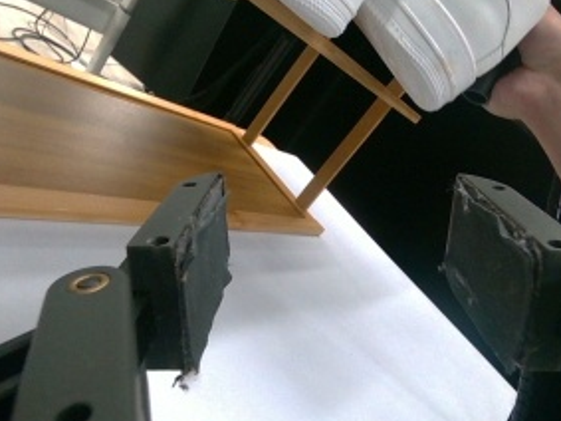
Between the point at column 550, row 342 and the point at column 544, row 16, the one more in the foreground is the point at column 550, row 342.
The distance from the point at column 395, row 284 to the point at column 56, row 30 is 237.8cm.
The Euclidean distance from the point at column 550, row 342 to the point at column 496, row 203 measures 2.9cm.
